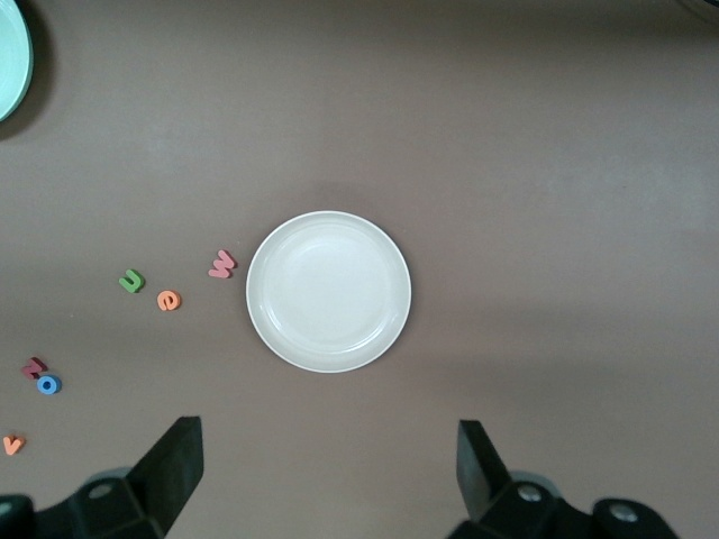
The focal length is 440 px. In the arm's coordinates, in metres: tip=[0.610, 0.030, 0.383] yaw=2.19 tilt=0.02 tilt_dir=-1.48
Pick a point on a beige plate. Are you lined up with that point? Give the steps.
Beige plate: pixel (328, 292)
Going straight down, the gripper lands at: (356, 287)
Error right in the image: about -0.035 m
Error up in the image: about -0.006 m
Image right, in the arm's axes = (cos(yaw), sin(yaw)) = (cos(2.19), sin(2.19)) = (-0.580, 0.814)
Image up, in the arm's axes = (-sin(yaw), cos(yaw)) = (-0.814, -0.580)
Move = error right * image right + error up * image up = -0.035 * (-0.580, 0.814) + (-0.006) * (-0.814, -0.580) = (0.025, -0.025) m
Goal = tip + move = (0.610, 0.030) + (0.025, -0.025) = (0.635, 0.005) m
Length of the move = sqrt(0.025^2 + (-0.025)^2) = 0.035 m
Lined up (within 0.02 m)? 0.035 >= 0.02, so no
